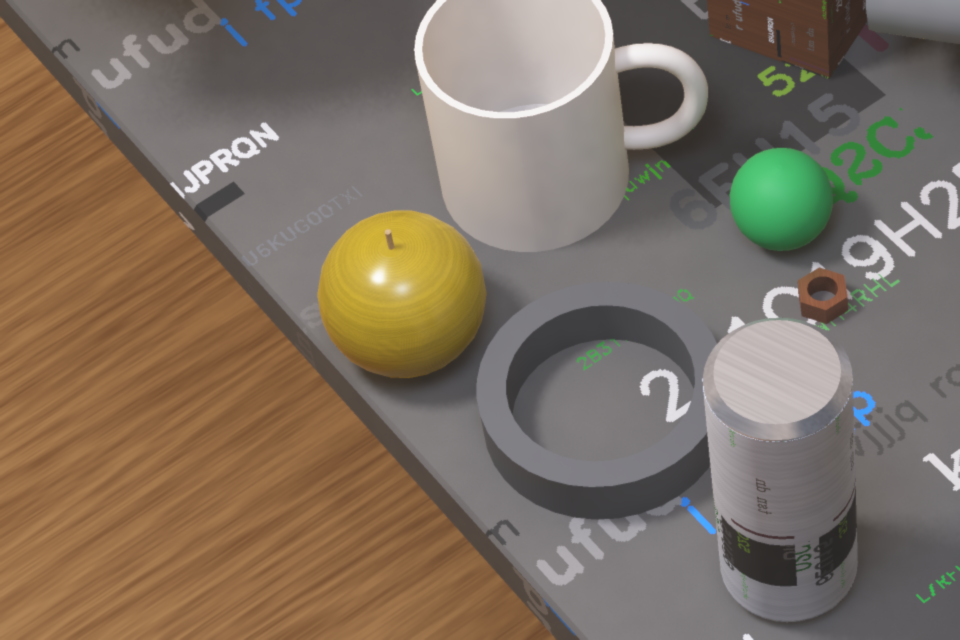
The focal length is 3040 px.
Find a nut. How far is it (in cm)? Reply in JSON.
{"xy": [818, 284], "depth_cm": 125.5}
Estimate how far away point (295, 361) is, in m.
2.421
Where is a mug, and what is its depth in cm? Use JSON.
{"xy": [552, 147], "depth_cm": 123.5}
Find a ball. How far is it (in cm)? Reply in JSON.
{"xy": [781, 199], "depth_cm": 124.1}
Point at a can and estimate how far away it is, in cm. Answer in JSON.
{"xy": [783, 467], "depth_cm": 107.6}
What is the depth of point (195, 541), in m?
2.331
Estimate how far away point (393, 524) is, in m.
2.319
